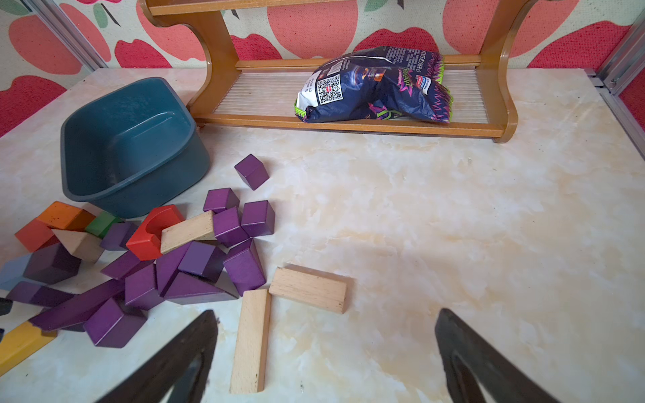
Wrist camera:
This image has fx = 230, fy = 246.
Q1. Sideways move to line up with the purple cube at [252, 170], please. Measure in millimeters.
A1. That's 98 mm to the left.

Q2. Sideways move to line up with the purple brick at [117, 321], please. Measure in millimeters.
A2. That's 199 mm to the left.

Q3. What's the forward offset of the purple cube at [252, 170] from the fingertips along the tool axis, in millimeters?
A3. Approx. 219 mm.

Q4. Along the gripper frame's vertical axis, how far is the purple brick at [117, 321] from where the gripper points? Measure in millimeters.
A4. Move 110 mm down.

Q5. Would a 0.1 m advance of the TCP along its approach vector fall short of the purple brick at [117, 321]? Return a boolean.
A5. false

